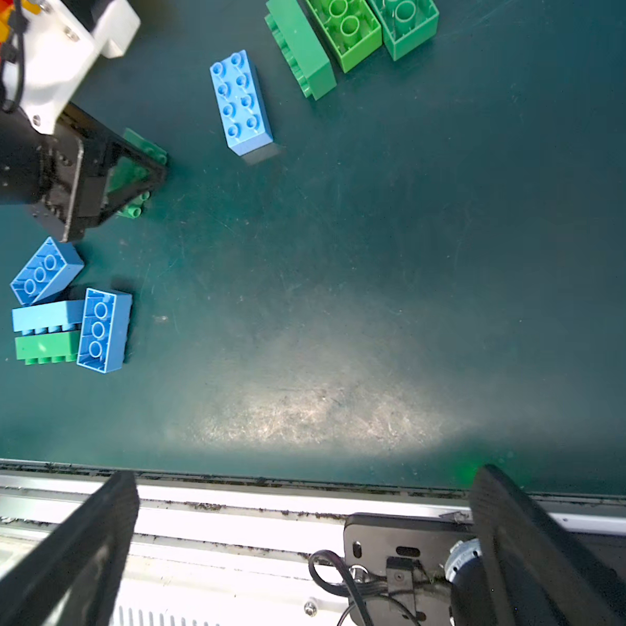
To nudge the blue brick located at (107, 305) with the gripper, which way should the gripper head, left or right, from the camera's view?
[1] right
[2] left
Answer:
2
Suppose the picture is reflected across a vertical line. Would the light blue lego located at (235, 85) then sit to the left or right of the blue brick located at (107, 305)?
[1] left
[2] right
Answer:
1
